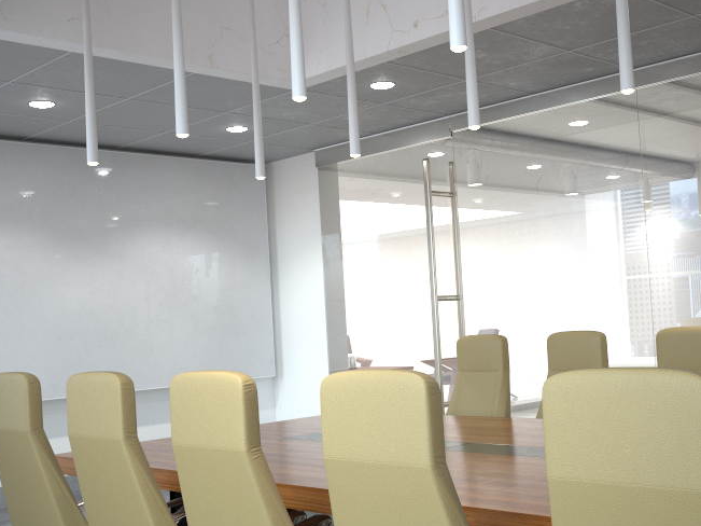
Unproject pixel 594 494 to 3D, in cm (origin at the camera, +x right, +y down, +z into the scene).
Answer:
(56, 53, 217)

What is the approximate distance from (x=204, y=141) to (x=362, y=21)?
3.31 m

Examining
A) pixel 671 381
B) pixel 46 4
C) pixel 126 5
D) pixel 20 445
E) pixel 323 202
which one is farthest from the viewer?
pixel 323 202

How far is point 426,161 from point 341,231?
61.8 inches

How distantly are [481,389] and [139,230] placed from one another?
472 cm

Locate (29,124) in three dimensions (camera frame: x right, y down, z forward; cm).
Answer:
(-291, -125, 878)

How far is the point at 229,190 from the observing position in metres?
10.9

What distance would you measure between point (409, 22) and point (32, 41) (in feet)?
8.35

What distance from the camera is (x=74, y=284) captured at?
31.1 ft

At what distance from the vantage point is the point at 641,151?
25.7 ft

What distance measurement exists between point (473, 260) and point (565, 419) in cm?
695

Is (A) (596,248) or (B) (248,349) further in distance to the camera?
(B) (248,349)

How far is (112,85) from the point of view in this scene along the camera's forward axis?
757 cm

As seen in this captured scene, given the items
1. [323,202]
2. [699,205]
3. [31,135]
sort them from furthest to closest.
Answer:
[323,202] > [31,135] > [699,205]

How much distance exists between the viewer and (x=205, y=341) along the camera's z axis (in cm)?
1049

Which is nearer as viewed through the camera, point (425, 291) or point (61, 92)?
point (61, 92)

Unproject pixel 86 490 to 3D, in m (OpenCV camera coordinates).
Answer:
(-1.10, 0.95, 4.00)

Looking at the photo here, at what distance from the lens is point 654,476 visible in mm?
2057

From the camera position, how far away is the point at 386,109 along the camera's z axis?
890 cm

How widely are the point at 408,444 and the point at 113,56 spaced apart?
194 inches

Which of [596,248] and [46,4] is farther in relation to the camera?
[596,248]

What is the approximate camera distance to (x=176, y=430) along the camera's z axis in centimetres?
341

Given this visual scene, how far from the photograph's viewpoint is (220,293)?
420 inches
